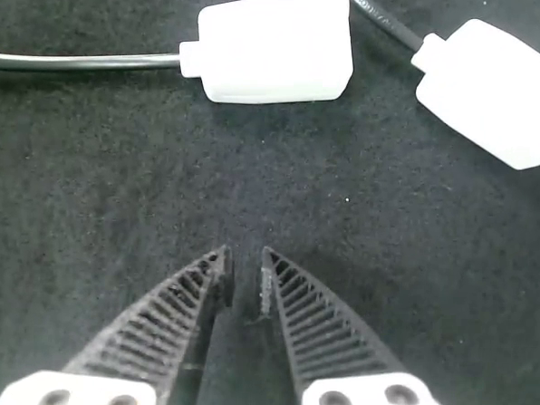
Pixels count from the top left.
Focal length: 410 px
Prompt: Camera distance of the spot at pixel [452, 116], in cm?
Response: ~14.6 cm.

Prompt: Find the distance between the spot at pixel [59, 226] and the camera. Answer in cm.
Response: ~13.8 cm.

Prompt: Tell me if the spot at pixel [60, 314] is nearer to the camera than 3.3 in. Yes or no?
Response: No.

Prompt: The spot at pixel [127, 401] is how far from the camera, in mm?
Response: ~70 mm.

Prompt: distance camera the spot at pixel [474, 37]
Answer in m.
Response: ~0.145 m.

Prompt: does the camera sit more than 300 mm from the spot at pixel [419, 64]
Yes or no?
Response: No.

